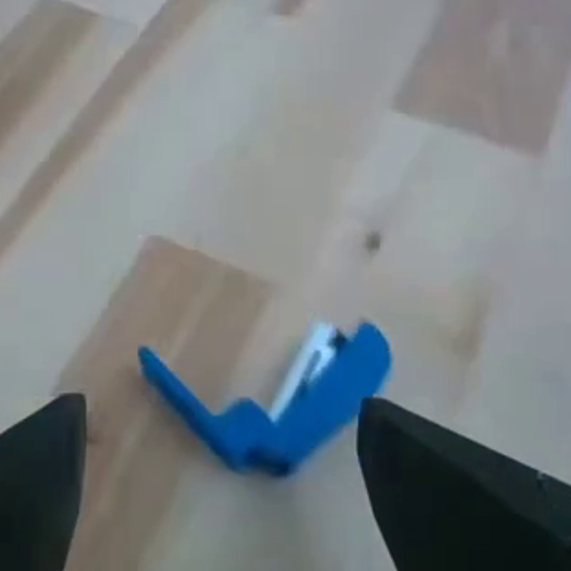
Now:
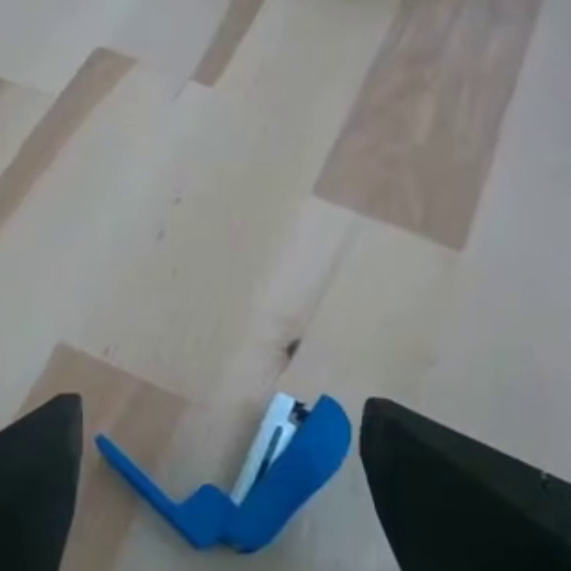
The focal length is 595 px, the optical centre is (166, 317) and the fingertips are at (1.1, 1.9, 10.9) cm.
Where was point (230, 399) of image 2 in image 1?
[310, 293]
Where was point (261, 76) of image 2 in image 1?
[338, 6]
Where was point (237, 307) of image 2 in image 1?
[320, 206]
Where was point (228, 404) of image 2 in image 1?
[304, 300]
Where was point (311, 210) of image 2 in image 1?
[390, 122]
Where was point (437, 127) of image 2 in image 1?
[514, 43]
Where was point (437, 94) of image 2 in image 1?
[514, 16]
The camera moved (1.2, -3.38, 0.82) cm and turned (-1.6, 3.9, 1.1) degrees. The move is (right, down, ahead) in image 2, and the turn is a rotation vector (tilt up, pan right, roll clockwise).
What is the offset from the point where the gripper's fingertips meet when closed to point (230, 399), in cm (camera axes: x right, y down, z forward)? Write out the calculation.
Match in image 1: (310, 293)
Lens distortion: small
With the camera's turn undone = (310, 293) rotated by (1.6, -3.9, -1.1) degrees = (267, 274)
Shift in y = 274 - 399 = -125 px
Pixels from centre = 274 - 317 = -43 px
Depth = (focal length · move down - pixels from centre · move ahead) / shift = (595 · (-3.38) - (-43) · 0.82) / (-125) = (-2011.1 - (-35.26)) / (-125) = -1975.84 / (-125) = 15.8 cm
Right of the camera = (x - centre x) · depth / focal length = (230 - 166) · 15.8 / 595 = 1.7 cm
Down from the camera = (y - centre y) · depth / focal length = (399 - 317) · 15.8 / 595 = 2.2 cm
Offset = (right, down, depth) - fingertips = (1.7, 2.2, 15.8) - (1.1, 1.9, 10.9) = (0.6, 0.3, 4.9) cm
Between the fingers? no
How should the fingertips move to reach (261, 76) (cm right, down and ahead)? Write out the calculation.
Match in image 1: (338, 6)
Lens distortion: small
With the camera's turn undone = (338, 6) rotated by (1.6, -3.9, -1.1) degrees = (291, -13)
Shift in y = -13 - 76 = -89 px
Pixels from centre = -13 - 317 = -330 px
Depth = (focal length · move down - pixels from centre · move ahead) / shift = (595 · (-3.38) - (-330) · 0.82) / (-89) = (-2011.1 - (-270.6)) / (-89) = -1740.5 / (-89) = 19.6 cm
Right of the camera = (x - centre x) · depth / focal length = (261 - 166) · 19.6 / 595 = 3.1 cm
Down from the camera = (y - centre y) · depth / focal length = (76 - 317) · 19.6 / 595 = -7.9 cm
Offset = (right, down, depth) - fingertips = (3.1, -7.9, 19.6) - (1.1, 1.9, 10.9) = (2.0, -9.8, 8.7) cm
Between the fingers? no
